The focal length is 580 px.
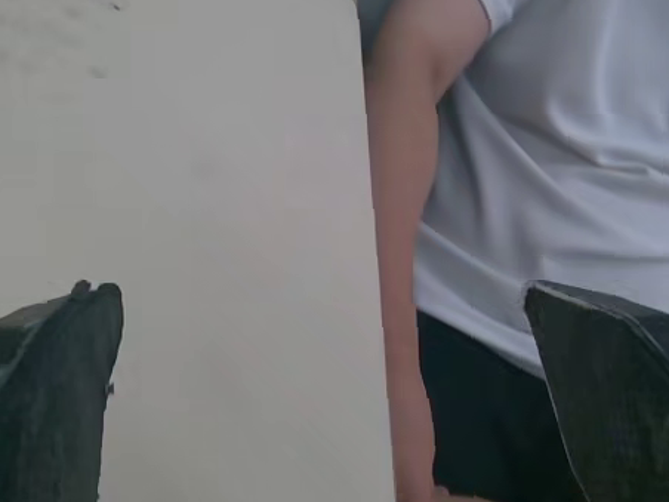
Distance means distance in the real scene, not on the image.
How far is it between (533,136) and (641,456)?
52.0 centimetres

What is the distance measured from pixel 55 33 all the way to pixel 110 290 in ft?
0.63

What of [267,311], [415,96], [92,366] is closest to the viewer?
[92,366]

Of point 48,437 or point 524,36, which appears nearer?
point 48,437

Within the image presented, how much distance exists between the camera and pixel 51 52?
235mm

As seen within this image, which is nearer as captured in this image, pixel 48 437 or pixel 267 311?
pixel 48 437

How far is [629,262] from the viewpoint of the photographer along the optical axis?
52.5cm

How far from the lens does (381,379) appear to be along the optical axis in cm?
21.0

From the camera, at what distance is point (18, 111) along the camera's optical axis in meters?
0.21

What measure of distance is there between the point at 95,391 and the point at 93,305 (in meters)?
0.01

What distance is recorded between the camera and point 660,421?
2.71 inches

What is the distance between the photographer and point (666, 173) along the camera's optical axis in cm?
51.4

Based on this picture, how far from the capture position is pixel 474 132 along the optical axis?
572 millimetres

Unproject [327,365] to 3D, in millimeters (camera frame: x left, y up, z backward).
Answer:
(2, -40, -201)

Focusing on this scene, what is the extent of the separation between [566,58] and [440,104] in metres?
0.11

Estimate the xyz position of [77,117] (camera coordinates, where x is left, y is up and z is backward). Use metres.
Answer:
(0.099, 0.051, -0.219)

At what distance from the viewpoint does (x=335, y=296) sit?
0.741ft

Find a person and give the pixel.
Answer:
[579, 104]
